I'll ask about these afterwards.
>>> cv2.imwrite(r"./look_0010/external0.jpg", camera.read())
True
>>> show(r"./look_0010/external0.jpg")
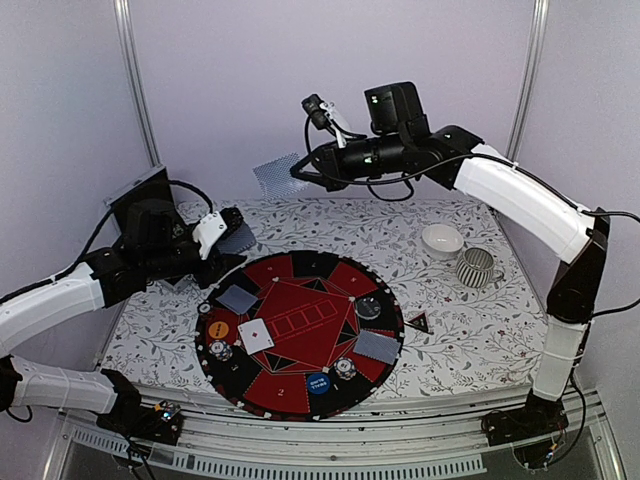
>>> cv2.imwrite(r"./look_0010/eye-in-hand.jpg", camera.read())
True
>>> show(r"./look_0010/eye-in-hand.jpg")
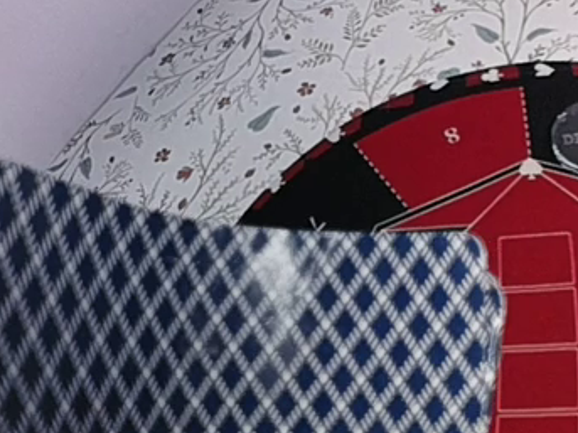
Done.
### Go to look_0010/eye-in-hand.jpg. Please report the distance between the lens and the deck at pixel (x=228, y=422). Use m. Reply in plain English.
Estimated at 0.057 m.

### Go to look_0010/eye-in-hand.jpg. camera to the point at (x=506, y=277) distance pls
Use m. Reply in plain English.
0.326 m.

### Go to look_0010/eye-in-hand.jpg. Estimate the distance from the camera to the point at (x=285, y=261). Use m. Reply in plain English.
Maybe 0.061 m.

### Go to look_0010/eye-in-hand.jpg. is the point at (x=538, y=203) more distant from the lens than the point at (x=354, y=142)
No

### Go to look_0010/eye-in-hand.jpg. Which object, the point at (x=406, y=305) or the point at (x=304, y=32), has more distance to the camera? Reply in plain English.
I think the point at (x=304, y=32).

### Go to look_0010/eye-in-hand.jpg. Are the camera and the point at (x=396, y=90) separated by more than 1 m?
No

